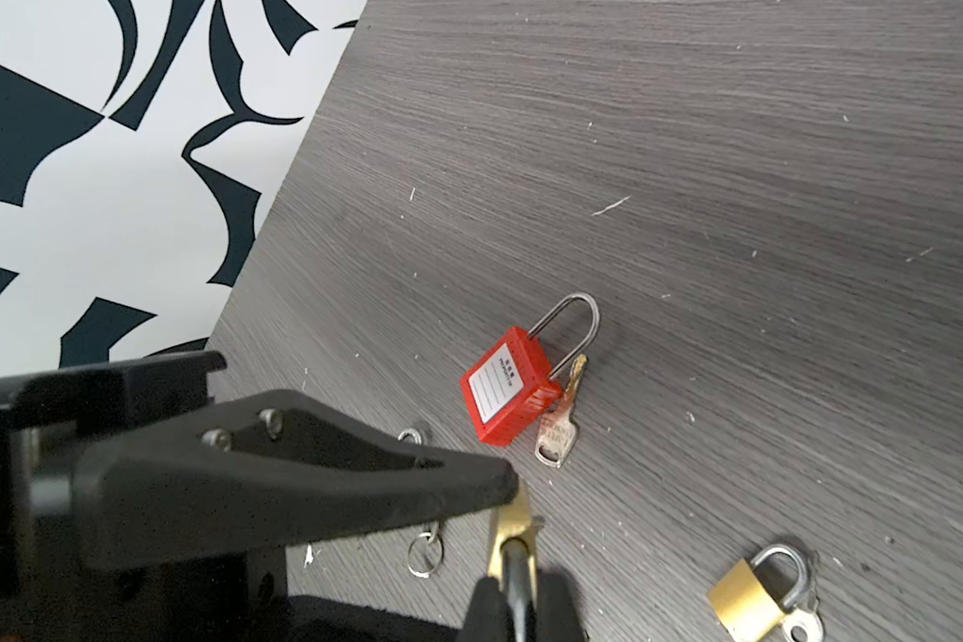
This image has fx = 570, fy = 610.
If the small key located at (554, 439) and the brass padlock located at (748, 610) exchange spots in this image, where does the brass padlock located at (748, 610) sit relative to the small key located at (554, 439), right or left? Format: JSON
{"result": "left"}
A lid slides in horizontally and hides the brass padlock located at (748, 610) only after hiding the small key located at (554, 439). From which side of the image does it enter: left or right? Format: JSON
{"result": "left"}
